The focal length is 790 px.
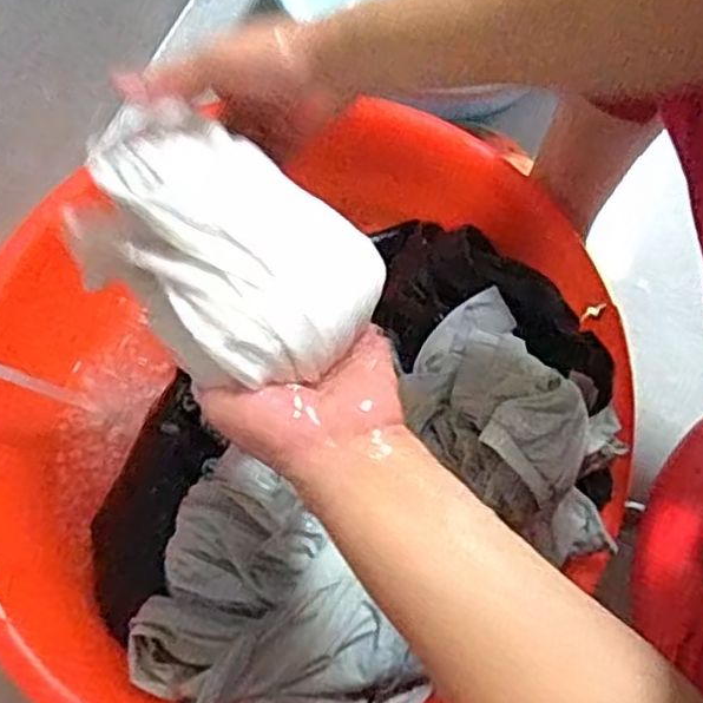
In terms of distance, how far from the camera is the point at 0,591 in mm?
592

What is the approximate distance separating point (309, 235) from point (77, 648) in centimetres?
37.9

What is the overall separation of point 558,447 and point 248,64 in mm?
292

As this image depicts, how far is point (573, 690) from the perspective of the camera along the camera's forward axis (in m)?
0.32

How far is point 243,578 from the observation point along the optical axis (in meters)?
0.56

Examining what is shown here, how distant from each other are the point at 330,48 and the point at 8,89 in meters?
0.42

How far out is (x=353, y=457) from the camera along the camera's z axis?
38.2 centimetres

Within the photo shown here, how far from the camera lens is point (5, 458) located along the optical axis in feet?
2.23

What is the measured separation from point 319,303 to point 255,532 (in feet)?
0.74

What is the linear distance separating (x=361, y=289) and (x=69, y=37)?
1.704 ft

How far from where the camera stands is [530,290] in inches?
23.95

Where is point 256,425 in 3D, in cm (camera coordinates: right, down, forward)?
(-4.4, 3.3, 38.8)

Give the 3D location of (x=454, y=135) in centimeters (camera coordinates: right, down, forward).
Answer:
(8.9, -18.6, 65.4)

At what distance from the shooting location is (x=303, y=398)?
39.8cm

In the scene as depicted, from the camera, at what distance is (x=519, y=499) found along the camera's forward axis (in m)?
0.51

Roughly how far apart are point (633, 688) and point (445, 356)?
0.29m

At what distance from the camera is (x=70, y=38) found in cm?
74.8

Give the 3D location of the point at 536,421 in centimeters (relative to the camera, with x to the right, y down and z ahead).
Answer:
(11.5, 4.1, 49.5)
